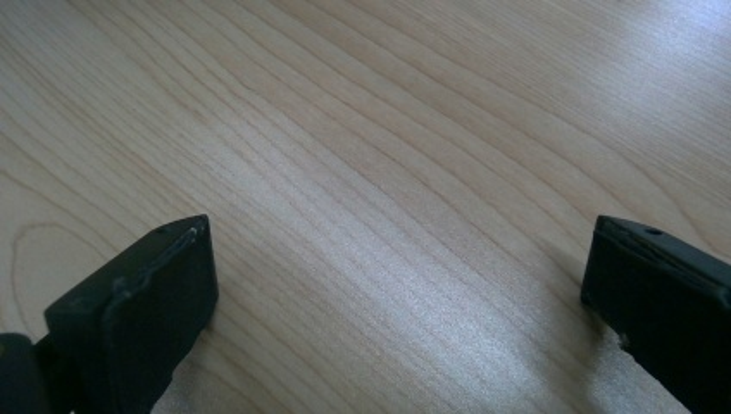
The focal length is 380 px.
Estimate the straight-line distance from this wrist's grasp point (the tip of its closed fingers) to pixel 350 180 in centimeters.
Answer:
1.9

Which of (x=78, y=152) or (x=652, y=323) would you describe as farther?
(x=78, y=152)

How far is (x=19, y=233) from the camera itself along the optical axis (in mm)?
105

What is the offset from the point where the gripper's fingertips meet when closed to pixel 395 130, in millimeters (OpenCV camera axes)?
(1, -31, 8)

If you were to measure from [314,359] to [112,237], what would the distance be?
0.219 ft

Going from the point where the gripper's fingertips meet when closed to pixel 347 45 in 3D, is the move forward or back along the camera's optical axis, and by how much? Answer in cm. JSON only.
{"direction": "forward", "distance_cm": 2.5}

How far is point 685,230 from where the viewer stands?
0.105 m

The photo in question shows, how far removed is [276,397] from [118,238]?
6.3 centimetres

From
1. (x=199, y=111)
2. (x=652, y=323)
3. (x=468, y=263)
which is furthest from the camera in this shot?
(x=199, y=111)

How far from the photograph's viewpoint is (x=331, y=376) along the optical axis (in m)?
0.089

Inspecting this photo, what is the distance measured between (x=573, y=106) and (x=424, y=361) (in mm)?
96

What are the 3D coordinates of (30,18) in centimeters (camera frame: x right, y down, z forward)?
(-13.0, -7.3, 14.6)

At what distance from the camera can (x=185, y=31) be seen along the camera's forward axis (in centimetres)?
14.2

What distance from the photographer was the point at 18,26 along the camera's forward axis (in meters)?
0.143

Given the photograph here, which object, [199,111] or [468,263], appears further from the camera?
[199,111]

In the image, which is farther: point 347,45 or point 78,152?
point 347,45

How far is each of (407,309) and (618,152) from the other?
83 mm

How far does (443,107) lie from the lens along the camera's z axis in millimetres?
125

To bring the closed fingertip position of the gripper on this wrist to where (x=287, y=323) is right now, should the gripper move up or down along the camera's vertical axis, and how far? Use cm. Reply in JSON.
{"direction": "down", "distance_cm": 2.3}

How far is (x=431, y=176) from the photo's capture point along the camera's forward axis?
11.3 centimetres

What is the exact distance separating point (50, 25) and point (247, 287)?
136 mm

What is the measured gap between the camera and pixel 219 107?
125mm

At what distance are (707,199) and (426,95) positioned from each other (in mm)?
89

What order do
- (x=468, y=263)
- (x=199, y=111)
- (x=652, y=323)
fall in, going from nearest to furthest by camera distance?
(x=652, y=323) → (x=468, y=263) → (x=199, y=111)

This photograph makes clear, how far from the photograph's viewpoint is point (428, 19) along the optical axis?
0.471 ft

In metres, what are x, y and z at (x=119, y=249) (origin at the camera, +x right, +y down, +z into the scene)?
(-0.068, 0.012, 0.103)

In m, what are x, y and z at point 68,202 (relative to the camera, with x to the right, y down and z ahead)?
(-0.088, -0.001, 0.110)
